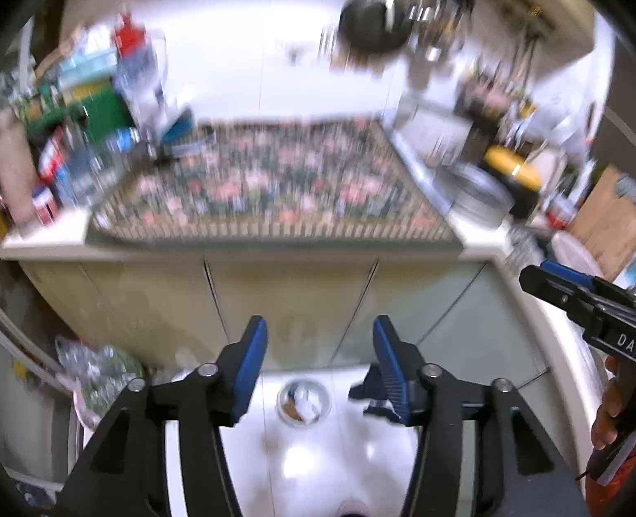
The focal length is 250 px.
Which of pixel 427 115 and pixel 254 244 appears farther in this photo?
pixel 427 115

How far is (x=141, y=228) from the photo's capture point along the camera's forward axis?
0.356 meters

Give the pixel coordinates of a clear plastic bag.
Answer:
(102,372)

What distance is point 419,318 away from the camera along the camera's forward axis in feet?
2.300

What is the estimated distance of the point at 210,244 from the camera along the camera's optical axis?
0.369 metres

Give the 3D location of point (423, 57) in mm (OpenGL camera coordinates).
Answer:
(324, 621, -543)

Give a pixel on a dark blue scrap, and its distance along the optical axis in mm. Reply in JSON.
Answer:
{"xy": [372, 398], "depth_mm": 879}

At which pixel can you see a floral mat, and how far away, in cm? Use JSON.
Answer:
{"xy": [275, 187], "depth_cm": 48.2}

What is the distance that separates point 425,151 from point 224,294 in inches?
24.77

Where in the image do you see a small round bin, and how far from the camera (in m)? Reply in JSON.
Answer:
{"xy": [305, 401], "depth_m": 0.786}

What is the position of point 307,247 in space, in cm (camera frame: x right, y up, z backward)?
(-1.7, 1.7, -39.6)

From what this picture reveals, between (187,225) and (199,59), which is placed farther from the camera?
(199,59)

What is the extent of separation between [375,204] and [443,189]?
181mm

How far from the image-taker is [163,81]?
546 mm

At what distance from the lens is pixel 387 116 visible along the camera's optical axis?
725 mm

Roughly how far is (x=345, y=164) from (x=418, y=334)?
0.611 metres

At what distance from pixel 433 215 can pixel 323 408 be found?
71.5 cm

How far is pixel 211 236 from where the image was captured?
36.8cm

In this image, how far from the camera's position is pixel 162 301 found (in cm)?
48.9

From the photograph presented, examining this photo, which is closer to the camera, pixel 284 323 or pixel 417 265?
pixel 417 265

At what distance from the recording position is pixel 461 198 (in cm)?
47.7
